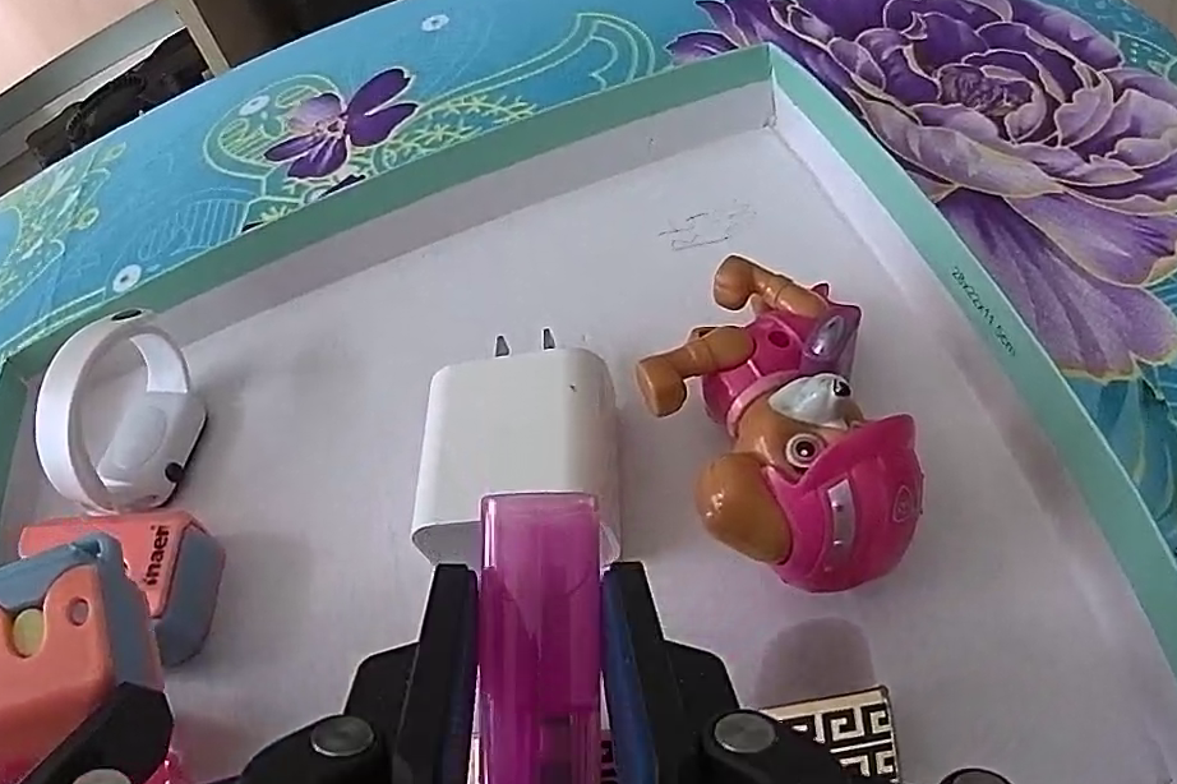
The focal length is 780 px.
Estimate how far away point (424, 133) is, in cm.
28.4
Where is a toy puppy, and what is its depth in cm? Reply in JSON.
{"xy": [812, 490], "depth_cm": 12.8}
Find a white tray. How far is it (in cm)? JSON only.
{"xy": [1011, 640], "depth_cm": 13.1}
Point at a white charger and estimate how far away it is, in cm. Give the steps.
Position in the image: (529, 422)
Endpoints: (422, 453), (617, 446)
Span in the image = √((617 − 422)² + (453 − 446)²) = 195 px
Real span ≈ 4.1 cm
Depth = focal length × real span / span in the image = 780 × 4.1 / 195 = 16.4 cm
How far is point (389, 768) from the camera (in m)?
0.07
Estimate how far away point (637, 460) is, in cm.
18.1
